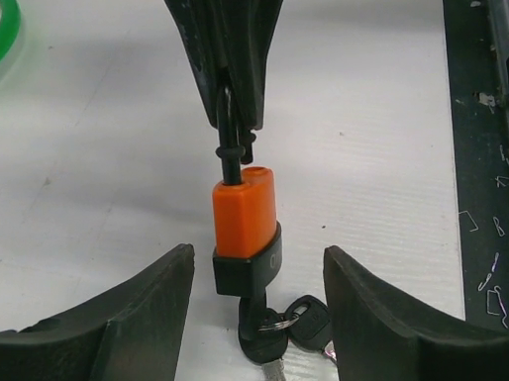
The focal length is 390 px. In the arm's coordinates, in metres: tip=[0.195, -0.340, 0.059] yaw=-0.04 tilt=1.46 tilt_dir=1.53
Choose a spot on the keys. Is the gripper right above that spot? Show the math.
Keys: at (279, 333)
Going straight down, the gripper lands at: (257, 253)
Error right in the image ≈ 0.008 m
Error up in the image ≈ -0.020 m
Image right, in the arm's axes = (cos(yaw), sin(yaw)) = (cos(-0.04), sin(-0.04)) = (0.999, -0.040)
Image up, in the arm's axes = (-sin(yaw), cos(yaw)) = (0.040, 0.999)
Move = error right * image right + error up * image up = 0.008 * (0.999, -0.040) + (-0.020) * (0.040, 0.999) = (0.007, -0.020) m
Goal = tip + move = (0.195, -0.340) + (0.007, -0.020) = (0.202, -0.360) m
Distance to move = sqrt(0.007^2 + (-0.020)^2) = 0.021 m
Lined up (within 0.02 m)? 0.021 >= 0.02, so no
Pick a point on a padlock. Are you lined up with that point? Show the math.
Padlock: at (245, 215)
Going straight down, the gripper lands at: (257, 253)
Error right in the image ≈ -0.003 m
Error up in the image ≈ 0.008 m
Image right, in the arm's axes = (cos(yaw), sin(yaw)) = (cos(-0.04), sin(-0.04)) = (0.999, -0.040)
Image up, in the arm's axes = (-sin(yaw), cos(yaw)) = (0.040, 0.999)
Move = error right * image right + error up * image up = -0.003 * (0.999, -0.040) + 0.008 * (0.040, 0.999) = (-0.003, 0.008) m
Goal = tip + move = (0.195, -0.340) + (-0.003, 0.008) = (0.192, -0.332) m
Distance to move = sqrt((-0.003)^2 + 0.008^2) = 0.009 m
Lined up (within 0.02 m)? 0.009 < 0.02, so yes
